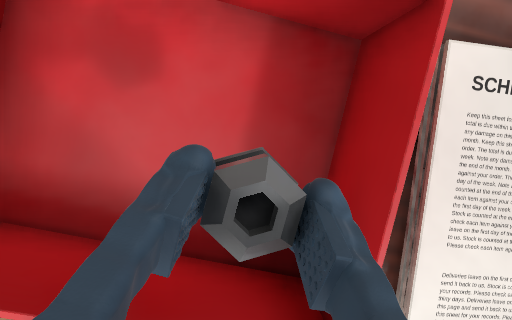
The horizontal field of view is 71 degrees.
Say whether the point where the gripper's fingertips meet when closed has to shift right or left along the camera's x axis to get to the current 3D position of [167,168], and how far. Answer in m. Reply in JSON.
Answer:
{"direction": "left", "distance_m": 0.027}

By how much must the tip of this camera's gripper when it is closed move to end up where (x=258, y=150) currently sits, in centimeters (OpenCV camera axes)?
(0.2, -1.8, 0.8)

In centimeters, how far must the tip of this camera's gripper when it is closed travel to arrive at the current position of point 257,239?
2.2

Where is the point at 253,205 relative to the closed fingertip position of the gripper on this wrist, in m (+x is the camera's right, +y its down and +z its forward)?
(0.000, 0.002, -0.012)

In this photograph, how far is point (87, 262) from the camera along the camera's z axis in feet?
0.246

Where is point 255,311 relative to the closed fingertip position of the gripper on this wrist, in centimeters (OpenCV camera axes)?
(0.1, 7.8, 8.2)

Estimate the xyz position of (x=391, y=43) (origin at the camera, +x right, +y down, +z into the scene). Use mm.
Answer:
(83, -71, 220)

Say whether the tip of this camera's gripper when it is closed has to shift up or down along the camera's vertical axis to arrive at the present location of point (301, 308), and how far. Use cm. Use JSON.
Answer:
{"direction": "down", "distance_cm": 8.3}

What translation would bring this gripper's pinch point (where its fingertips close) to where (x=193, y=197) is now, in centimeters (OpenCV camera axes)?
(-1.7, -0.3, -3.0)

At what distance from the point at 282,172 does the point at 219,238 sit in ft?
0.101

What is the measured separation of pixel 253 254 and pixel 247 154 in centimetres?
4.0

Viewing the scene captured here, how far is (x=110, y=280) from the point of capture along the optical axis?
73 mm

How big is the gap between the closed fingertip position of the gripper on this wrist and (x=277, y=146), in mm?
145

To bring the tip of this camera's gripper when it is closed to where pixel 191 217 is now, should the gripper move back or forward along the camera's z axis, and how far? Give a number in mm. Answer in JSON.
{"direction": "back", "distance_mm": 28}

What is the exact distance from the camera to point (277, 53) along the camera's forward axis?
0.886ft

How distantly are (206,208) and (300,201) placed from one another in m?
0.032

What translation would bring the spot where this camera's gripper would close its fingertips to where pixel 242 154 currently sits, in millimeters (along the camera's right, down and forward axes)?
(-4, -16, 7)

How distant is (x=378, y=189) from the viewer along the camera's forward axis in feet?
0.640

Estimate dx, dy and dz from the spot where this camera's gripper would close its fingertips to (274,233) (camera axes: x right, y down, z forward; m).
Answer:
(0.007, 0.010, -0.018)

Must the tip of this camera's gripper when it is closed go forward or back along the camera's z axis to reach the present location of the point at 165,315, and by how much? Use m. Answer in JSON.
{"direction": "forward", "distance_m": 0.056}
